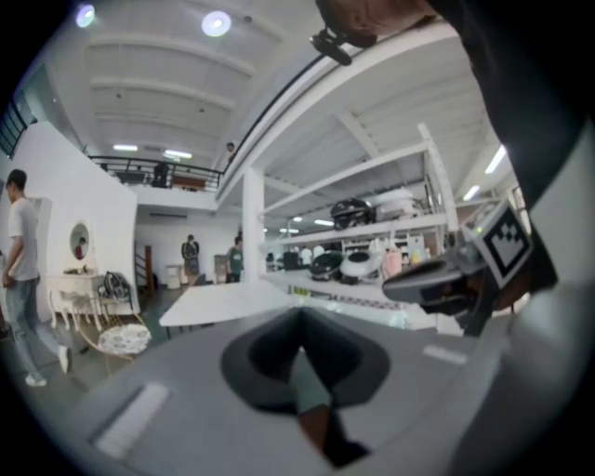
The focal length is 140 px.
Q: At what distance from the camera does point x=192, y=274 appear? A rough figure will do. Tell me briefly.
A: 365 centimetres.
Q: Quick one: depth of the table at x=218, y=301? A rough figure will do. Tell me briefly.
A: 74 centimetres from the camera.
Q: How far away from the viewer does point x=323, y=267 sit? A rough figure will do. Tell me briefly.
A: Somewhere near 119 centimetres.
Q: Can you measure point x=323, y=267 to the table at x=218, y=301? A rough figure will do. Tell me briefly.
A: 85 centimetres
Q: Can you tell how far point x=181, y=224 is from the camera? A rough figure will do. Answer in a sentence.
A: Point x=181, y=224 sits about 377 centimetres away.
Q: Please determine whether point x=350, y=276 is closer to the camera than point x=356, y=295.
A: no
